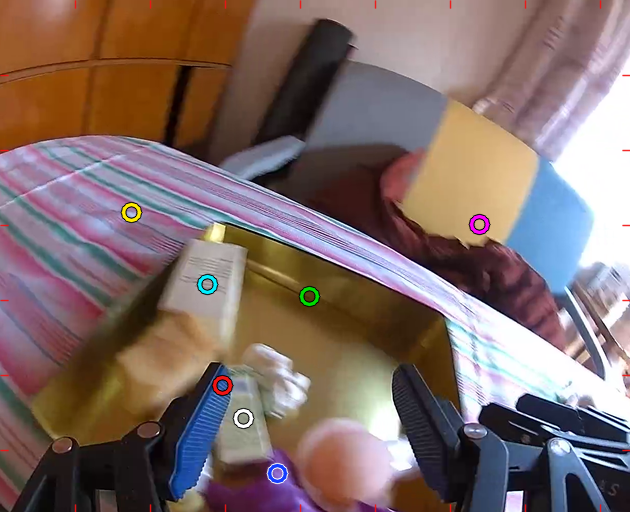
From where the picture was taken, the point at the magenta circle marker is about 0.96m away.
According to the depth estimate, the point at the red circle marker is 0.10m from the camera.
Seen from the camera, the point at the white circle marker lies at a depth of 0.18m.
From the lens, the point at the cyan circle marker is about 0.24m away.
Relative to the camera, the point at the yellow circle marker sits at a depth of 0.37m.
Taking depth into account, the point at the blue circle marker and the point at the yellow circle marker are 0.36m apart.
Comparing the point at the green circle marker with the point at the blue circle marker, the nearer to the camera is the point at the blue circle marker.
